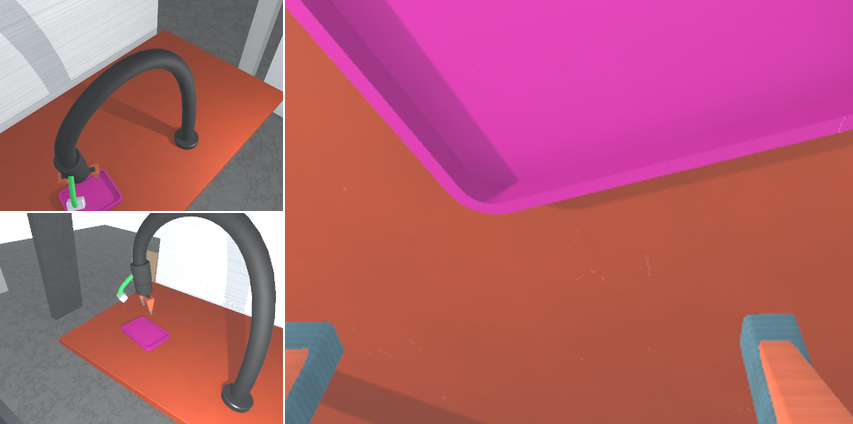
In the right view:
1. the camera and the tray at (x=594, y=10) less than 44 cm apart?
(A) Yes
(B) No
(A) Yes
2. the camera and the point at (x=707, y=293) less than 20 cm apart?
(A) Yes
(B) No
(B) No
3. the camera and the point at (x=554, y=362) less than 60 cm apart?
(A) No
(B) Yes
(B) Yes
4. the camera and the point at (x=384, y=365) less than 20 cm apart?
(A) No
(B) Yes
(A) No
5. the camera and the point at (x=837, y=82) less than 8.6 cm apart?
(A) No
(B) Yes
(A) No
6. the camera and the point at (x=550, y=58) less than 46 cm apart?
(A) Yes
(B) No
(A) Yes
